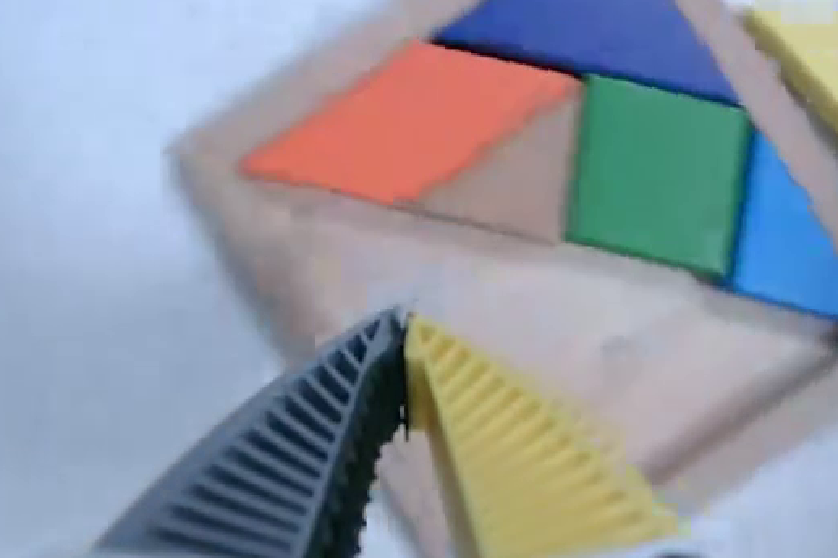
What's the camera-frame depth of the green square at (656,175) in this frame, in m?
0.154m.
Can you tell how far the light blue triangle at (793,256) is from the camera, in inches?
6.1in.
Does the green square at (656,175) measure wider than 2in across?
No.
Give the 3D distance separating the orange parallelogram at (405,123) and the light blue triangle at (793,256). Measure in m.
0.087m.
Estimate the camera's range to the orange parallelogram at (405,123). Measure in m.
0.155m.
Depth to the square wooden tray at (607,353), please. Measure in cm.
16.1cm.
